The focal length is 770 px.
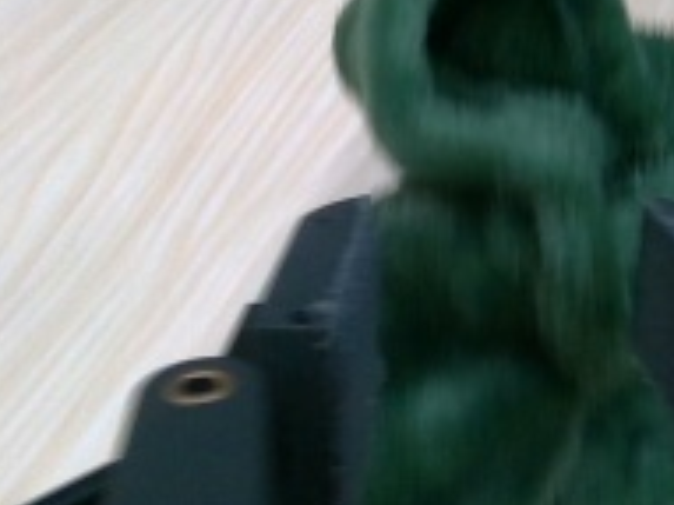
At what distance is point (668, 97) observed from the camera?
0.179 metres

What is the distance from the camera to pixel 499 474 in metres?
0.141

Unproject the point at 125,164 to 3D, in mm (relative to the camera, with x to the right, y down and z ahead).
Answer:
(-81, -35, 310)

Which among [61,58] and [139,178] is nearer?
[139,178]

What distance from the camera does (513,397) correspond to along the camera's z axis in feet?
0.455

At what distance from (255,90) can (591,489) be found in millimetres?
224

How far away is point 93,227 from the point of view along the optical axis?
0.289 metres

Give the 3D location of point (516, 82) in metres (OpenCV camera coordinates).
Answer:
(0.038, -0.036, 0.158)

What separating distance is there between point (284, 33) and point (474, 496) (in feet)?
0.853

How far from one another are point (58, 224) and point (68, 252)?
0.052 ft

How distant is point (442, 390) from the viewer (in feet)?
0.451

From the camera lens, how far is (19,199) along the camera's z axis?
305 mm

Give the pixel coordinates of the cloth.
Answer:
(506, 143)

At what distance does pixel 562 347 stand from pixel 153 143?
0.222 m

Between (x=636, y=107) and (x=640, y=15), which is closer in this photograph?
(x=636, y=107)

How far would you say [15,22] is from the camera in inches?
15.46

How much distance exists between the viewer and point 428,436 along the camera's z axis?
0.134m

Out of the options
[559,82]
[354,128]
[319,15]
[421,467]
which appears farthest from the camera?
[319,15]
